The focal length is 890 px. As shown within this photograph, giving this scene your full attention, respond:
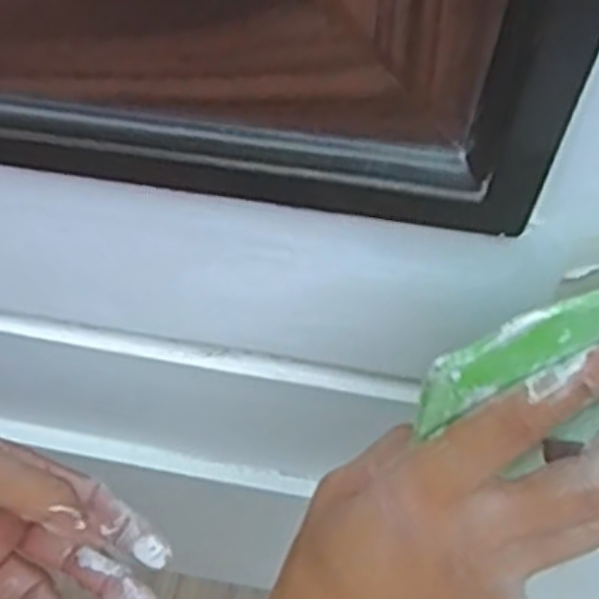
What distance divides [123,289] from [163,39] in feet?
0.458

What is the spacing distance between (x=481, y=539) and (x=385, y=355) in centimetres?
10.1

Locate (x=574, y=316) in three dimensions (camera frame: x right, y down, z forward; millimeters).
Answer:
(84, 6, 281)

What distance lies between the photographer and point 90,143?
0.298m

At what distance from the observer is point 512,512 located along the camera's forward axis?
0.979 ft

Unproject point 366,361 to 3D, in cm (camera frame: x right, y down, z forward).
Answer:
(2.9, 2.7, 39.0)

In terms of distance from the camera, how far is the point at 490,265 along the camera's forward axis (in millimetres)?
318

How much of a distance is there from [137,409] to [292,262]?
18.8 centimetres

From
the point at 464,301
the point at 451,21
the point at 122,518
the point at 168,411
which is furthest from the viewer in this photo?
the point at 168,411

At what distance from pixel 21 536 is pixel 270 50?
8.96 inches

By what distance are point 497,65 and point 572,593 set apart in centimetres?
43.5

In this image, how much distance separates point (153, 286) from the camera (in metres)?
0.379

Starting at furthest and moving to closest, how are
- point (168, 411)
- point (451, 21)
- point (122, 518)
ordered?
point (168, 411)
point (122, 518)
point (451, 21)

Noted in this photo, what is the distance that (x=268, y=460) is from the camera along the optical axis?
1.580 ft

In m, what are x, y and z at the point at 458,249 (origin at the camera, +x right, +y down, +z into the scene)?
(0.054, -0.017, 0.314)

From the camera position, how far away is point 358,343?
14.87 inches

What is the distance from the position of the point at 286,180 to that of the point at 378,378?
0.133 metres

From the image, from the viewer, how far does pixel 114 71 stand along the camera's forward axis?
0.936 ft

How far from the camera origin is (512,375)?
29.8cm

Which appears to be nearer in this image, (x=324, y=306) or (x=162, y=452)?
(x=324, y=306)

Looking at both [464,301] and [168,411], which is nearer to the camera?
[464,301]

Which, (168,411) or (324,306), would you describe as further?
(168,411)

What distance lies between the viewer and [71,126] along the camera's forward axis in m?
0.297
